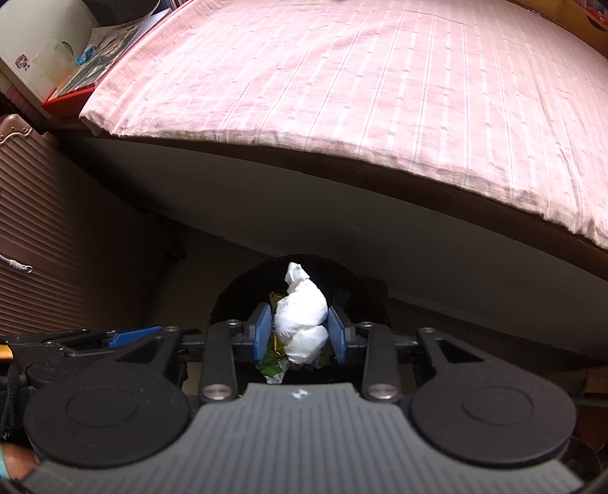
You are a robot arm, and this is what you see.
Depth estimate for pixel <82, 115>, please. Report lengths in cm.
25.4 centimeters
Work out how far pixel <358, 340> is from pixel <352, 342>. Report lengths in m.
0.003 meters
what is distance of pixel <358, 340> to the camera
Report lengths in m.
0.096 meters
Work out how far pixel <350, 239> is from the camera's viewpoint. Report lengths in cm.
49.0 centimeters
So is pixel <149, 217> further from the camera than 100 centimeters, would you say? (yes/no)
no
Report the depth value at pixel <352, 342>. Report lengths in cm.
9.5 centimeters
